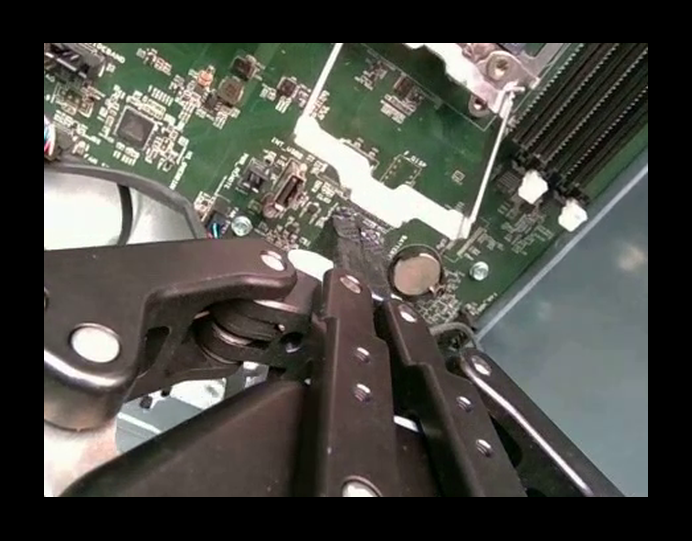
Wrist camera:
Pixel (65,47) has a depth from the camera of 163 mm.
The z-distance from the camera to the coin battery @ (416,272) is 219 mm.
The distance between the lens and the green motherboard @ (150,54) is 175 mm.
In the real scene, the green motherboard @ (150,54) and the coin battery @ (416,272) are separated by 128 mm, point to point.
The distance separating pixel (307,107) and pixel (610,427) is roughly 142 mm.
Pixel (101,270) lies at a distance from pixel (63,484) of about 34 mm.
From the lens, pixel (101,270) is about 81 mm away.
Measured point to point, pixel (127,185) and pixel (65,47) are 49 mm apart.
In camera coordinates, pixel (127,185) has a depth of 190 mm.
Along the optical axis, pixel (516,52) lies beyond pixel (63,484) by 122 mm.
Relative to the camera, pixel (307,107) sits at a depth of 186 mm.
